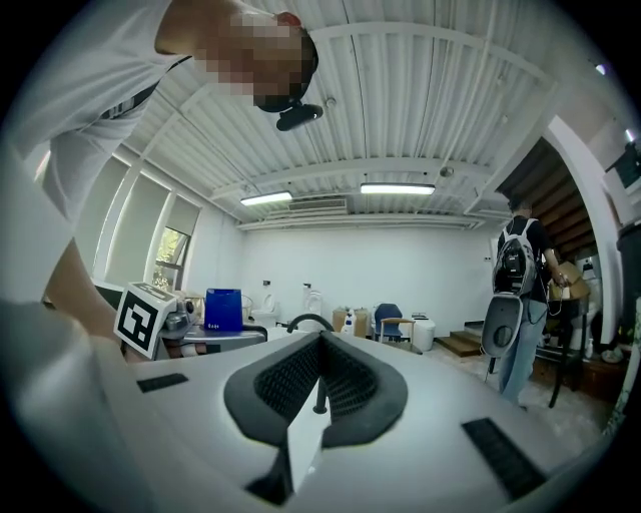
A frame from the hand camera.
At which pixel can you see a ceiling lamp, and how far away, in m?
(x=398, y=188), 2.01 meters
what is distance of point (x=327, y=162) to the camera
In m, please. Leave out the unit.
2.11
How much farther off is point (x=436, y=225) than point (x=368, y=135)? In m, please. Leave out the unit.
1.24
